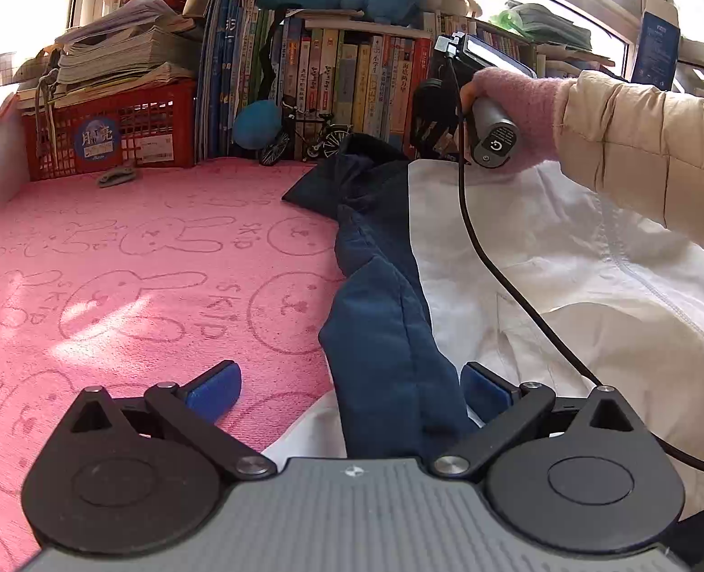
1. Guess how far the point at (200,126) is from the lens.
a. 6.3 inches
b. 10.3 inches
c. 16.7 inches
c.
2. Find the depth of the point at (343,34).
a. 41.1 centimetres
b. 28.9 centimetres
a.
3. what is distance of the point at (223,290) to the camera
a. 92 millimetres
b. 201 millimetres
b.
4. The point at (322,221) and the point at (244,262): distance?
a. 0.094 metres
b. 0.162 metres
a.
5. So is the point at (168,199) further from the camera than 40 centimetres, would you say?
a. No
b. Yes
a.
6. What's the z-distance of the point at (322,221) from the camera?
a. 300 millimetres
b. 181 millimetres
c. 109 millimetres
a.
